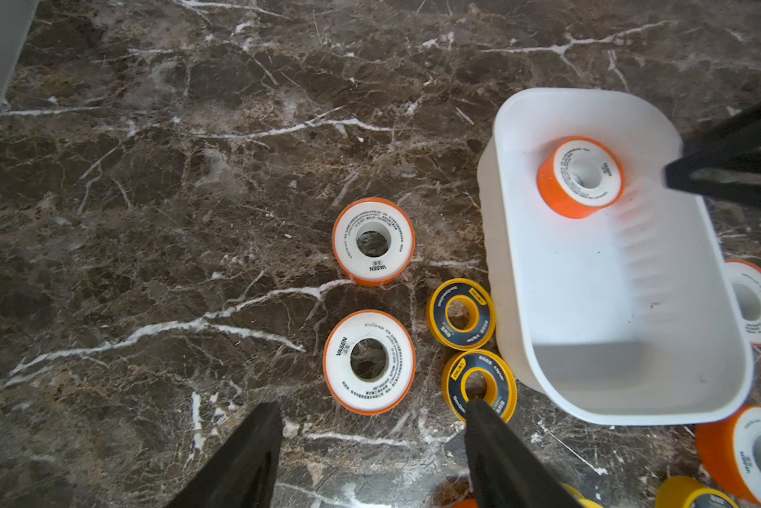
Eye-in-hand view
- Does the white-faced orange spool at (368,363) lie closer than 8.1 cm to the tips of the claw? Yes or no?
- no
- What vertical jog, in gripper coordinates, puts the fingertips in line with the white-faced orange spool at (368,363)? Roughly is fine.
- down by 10 cm
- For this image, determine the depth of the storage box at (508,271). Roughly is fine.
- approx. 21 cm
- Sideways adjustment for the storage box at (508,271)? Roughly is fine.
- right by 10 cm
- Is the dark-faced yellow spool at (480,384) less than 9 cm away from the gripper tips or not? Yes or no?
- no
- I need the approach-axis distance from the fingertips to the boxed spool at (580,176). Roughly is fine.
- approx. 21 cm
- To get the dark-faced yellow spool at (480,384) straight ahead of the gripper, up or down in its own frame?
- down
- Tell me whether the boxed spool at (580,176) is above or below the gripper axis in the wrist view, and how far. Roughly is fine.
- up by 3 cm
